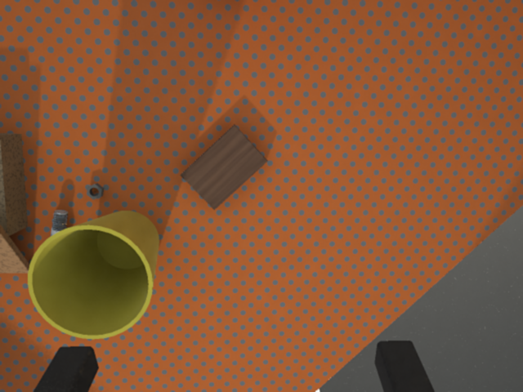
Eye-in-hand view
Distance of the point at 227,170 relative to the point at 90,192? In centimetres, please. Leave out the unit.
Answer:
12.8
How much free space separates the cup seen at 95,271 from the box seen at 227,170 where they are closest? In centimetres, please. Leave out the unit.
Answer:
5.2
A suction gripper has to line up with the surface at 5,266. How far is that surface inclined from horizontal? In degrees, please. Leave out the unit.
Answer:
40
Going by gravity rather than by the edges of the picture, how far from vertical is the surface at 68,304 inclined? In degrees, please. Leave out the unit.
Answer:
7
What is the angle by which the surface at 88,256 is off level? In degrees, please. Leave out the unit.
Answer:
83
